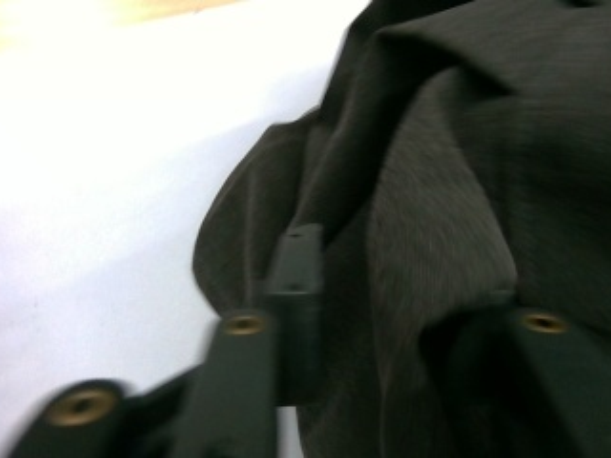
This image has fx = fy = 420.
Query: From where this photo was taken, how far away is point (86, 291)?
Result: about 19 cm
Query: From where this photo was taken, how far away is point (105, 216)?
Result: about 21 cm
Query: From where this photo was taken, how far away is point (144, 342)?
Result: about 18 cm
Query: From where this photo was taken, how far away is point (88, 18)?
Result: about 29 cm
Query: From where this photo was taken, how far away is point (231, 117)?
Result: about 24 cm
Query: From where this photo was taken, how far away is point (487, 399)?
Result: about 7 cm
